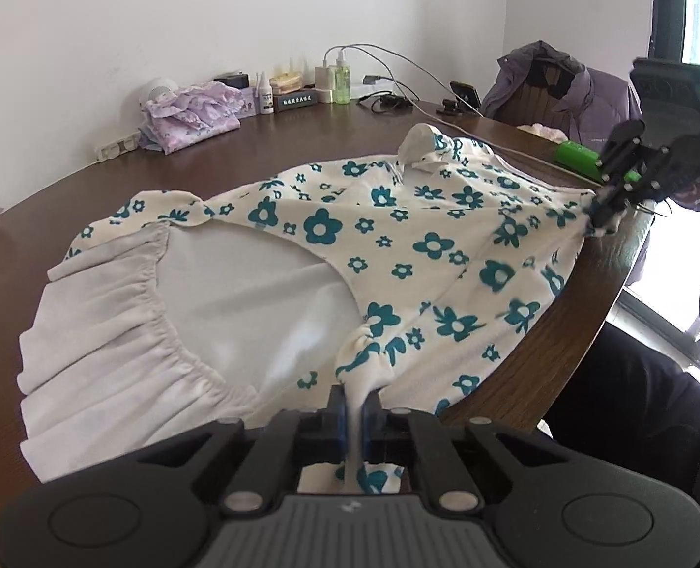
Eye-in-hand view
Question: what's the real distance the surface at <552, 186> to the surface at <422, 402>
Answer: about 37.0 centimetres

Question: Work out how far the surface at <481, 219> is from the camera's viewpoint.
Answer: about 28.2 centimetres

Question: depth of the surface at <552, 186>
Answer: about 40.5 centimetres

Question: Guess how far the surface at <422, 402> is from the lens.
Answer: about 17.5 centimetres

